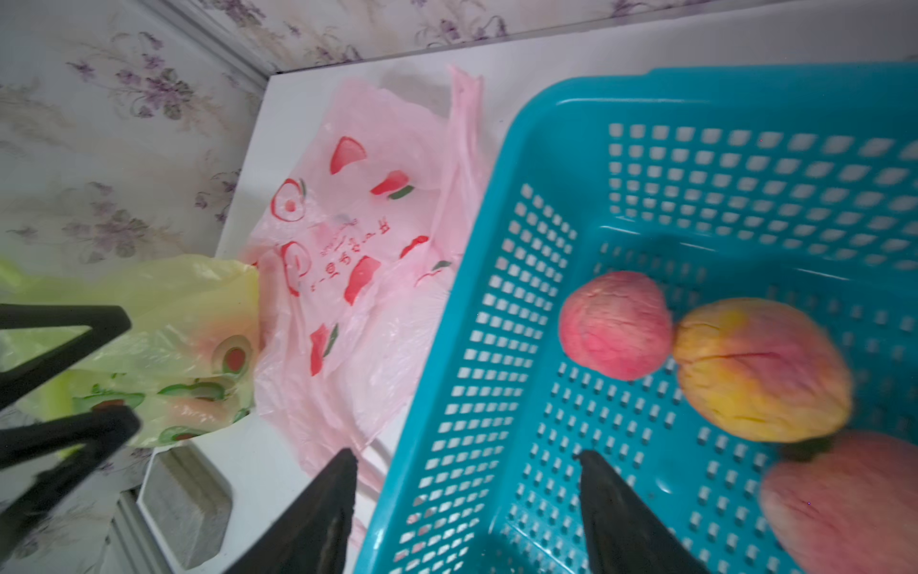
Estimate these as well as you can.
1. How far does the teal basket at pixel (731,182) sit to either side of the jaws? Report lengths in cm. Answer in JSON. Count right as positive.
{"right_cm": 13.7}
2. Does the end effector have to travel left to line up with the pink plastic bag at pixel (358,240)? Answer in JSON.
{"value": true}
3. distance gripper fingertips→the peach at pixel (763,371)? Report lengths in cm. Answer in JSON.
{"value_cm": 14.5}
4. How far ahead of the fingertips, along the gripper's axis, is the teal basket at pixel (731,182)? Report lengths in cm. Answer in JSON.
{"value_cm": 10.9}
